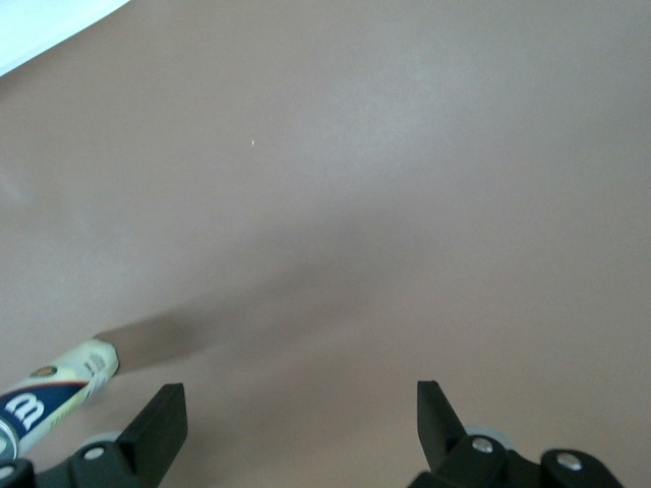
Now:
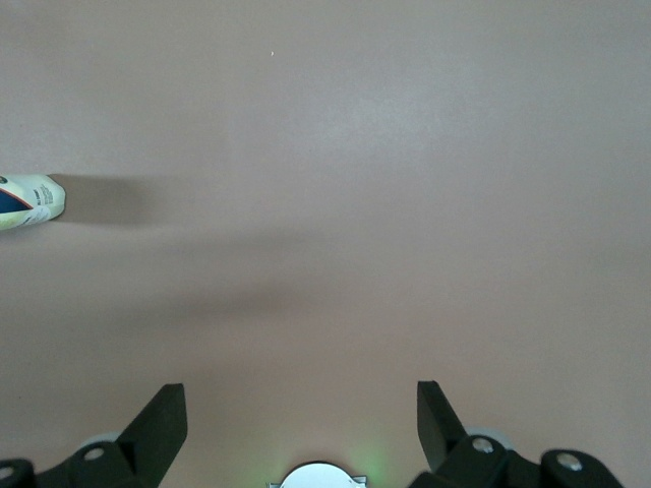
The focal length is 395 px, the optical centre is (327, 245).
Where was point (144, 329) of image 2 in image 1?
[233, 449]
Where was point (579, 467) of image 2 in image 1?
on the gripper
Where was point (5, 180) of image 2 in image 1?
[55, 369]
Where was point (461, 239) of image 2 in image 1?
[520, 250]
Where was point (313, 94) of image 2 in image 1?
[307, 164]
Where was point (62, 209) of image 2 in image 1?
[117, 365]
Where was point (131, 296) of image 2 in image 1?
[209, 422]
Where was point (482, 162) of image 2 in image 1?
[513, 161]
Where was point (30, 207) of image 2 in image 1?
[86, 383]
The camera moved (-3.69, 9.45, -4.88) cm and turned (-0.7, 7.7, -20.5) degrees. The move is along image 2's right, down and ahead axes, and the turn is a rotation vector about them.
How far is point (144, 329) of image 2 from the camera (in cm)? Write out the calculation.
In image 1: (233, 449)
Lens distortion: small
Corrected for the turn = (233, 449) rotated by (0.7, -7.7, 20.5) degrees = (107, 396)
Shift in y = 396 − 329 = 67 px
Pixels from centre = 396 − 245 = 151 px
Depth = (focal length × move down − pixels from centre × move ahead) / shift = (395 × 9.45 − 151 × (-4.88)) / 67 = (3732.75 − (-736.88)) / 67 = 4469.63 / 67 = 66.7 cm
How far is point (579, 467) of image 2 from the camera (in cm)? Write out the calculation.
In image 1: it moves with the camera, so can't triangulate
Estimated depth ≈ 9.2 cm
